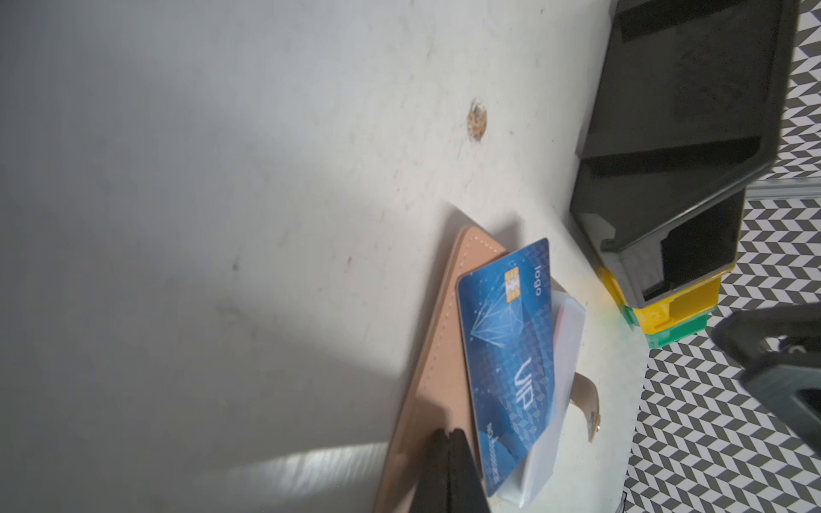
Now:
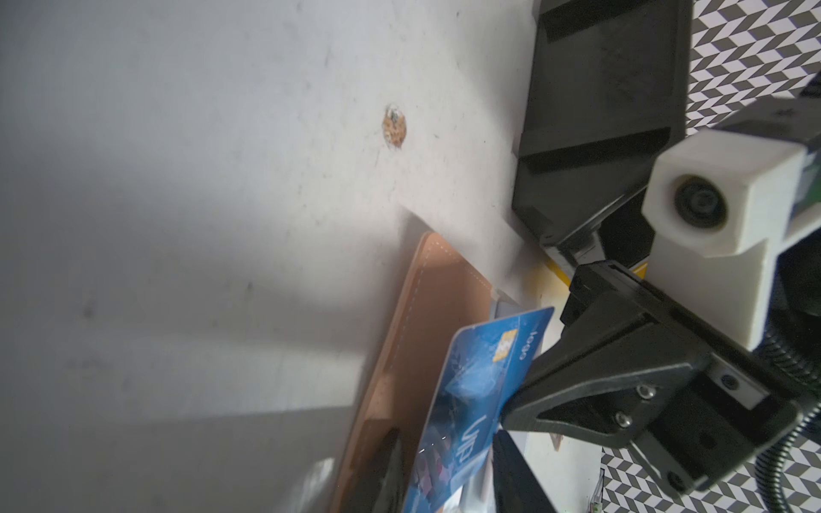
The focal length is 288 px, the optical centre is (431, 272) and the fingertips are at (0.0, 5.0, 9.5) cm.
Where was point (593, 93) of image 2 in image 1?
[669, 96]
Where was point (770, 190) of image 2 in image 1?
out of view
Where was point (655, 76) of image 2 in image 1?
[741, 81]
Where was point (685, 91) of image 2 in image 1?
[783, 97]
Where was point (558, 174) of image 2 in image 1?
[623, 179]
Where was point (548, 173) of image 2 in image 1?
[611, 178]
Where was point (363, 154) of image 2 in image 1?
[449, 146]
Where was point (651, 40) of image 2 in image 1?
[743, 41]
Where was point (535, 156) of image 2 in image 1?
[599, 159]
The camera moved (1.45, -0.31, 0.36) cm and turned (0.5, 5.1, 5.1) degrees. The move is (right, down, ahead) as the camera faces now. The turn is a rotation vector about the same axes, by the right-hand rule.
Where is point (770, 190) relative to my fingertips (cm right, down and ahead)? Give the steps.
Same point in image 1: out of view, so can't triangulate
Depth by eye ≈ 8.9 cm
Right of the camera = (x - centre x) · depth / focal length = (770 - 431) · 8.9 / 288 = 10.5 cm
Down from the camera = (y - centre y) · depth / focal length = (190 - 272) · 8.9 / 288 = -2.5 cm
From the fingertips = (right, down, depth) - fingertips = (10.5, -2.5, 8.9) - (0.0, 5.0, 9.5) = (10.5, -7.5, -0.6) cm
Is that point where the fingertips would close? no
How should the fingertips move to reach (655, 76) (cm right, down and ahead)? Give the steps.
Same point in image 1: (741, 81)
Lens distortion: small, but non-square pixels can throw off triangulation
Depth by eye ≈ 14.2 cm
Right of the camera ≈ 11.0 cm
Down from the camera ≈ -9.2 cm
From the fingertips = (right, down, depth) - fingertips = (11.0, -9.2, 14.2) - (0.0, 5.0, 9.5) = (11.0, -14.2, 4.7) cm
Is that point where the fingertips would close? no
